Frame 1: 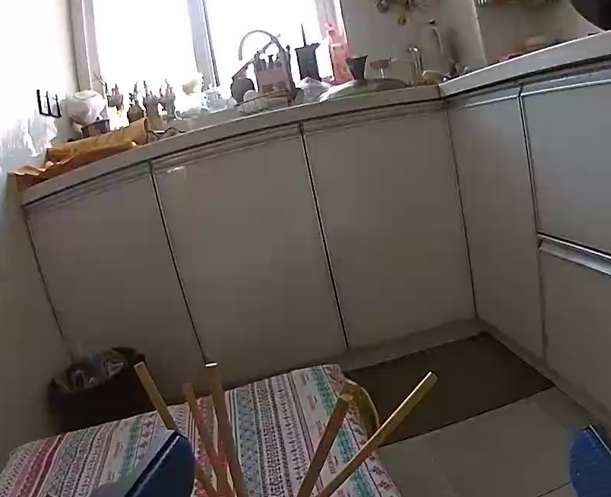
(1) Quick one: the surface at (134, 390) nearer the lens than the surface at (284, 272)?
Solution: Yep
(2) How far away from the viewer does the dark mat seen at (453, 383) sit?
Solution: Approximately 114.9 cm
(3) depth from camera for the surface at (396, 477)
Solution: Approximately 86.8 cm
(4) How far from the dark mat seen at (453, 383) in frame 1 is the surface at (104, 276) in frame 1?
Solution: Approximately 98.0 cm
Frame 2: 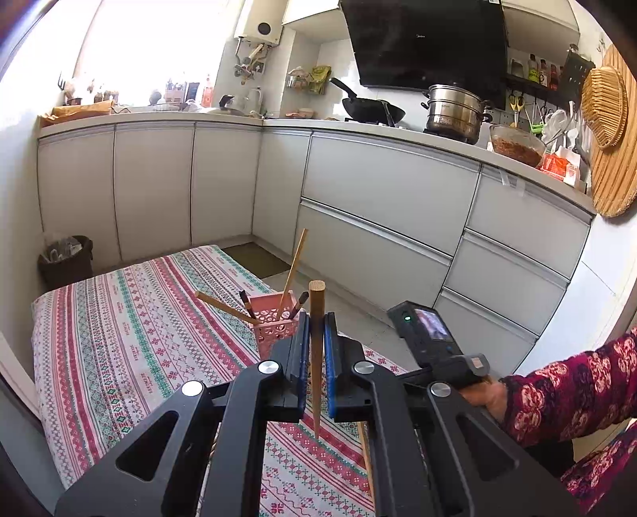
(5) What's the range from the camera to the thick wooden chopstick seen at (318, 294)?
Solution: Approximately 11.1 cm
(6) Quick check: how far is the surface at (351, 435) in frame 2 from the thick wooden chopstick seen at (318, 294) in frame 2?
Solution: Approximately 29.1 cm
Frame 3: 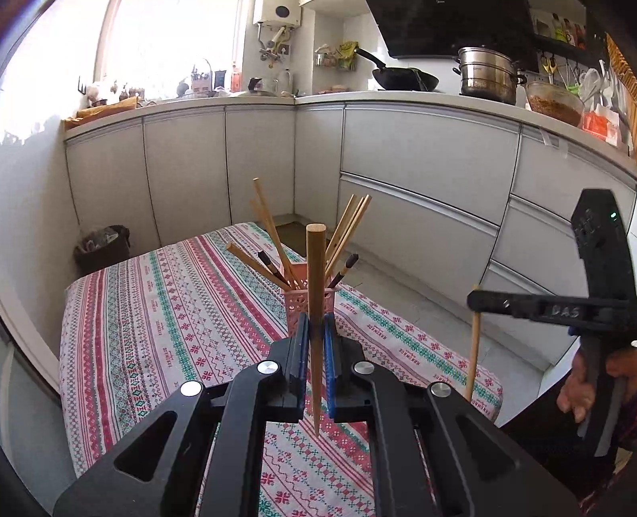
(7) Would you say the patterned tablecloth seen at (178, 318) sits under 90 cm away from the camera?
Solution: Yep
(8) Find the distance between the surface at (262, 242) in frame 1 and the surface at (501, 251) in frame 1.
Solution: Approximately 61.0 cm
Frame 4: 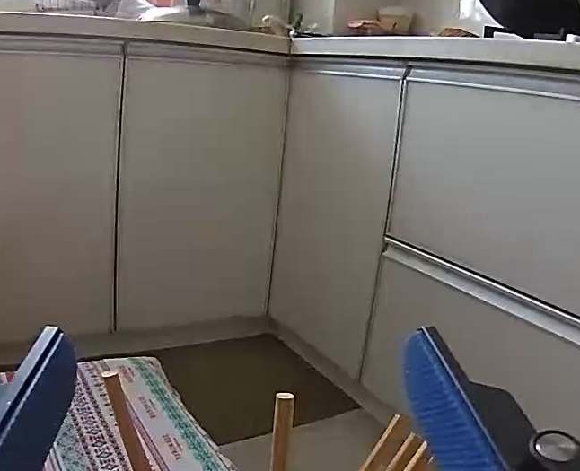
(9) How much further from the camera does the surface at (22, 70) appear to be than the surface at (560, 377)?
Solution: Approximately 22.6 cm
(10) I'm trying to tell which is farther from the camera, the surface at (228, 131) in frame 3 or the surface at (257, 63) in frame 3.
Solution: The surface at (257, 63) in frame 3
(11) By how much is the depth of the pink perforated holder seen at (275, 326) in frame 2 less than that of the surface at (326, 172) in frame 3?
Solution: 75.7 cm
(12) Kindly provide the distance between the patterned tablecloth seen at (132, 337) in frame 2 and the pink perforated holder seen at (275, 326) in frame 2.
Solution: Approximately 29.1 cm
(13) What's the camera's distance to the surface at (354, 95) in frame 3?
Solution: Approximately 79.2 cm
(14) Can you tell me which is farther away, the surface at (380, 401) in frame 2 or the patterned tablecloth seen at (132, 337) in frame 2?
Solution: The patterned tablecloth seen at (132, 337) in frame 2
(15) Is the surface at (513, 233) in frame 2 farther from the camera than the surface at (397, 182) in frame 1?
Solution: Nope
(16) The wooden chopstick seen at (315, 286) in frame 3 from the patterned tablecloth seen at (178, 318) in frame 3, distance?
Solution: Approximately 37.7 cm
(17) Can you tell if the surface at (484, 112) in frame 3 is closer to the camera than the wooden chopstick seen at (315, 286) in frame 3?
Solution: Nope
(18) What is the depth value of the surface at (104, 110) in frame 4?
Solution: Approximately 101.2 cm
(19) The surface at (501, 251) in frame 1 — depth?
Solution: Approximately 109.1 cm
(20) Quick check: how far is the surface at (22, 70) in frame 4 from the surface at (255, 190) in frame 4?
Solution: Approximately 56.6 cm
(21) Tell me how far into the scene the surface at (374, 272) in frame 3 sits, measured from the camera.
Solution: Approximately 104.8 cm
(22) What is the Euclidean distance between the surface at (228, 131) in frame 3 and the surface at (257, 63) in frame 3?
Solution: Approximately 83.1 cm
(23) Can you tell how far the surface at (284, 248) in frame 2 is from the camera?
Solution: Approximately 130.7 cm
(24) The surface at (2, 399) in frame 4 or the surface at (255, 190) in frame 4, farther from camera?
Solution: The surface at (255, 190) in frame 4
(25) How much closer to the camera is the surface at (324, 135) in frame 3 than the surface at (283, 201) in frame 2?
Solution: 20.2 cm
